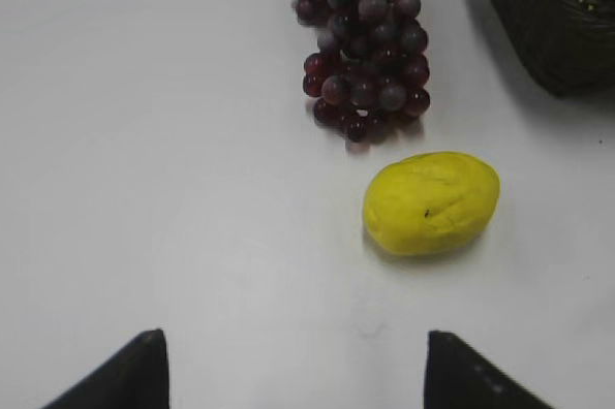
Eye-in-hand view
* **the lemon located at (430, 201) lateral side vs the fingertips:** Right
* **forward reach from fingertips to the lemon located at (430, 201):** 176 mm
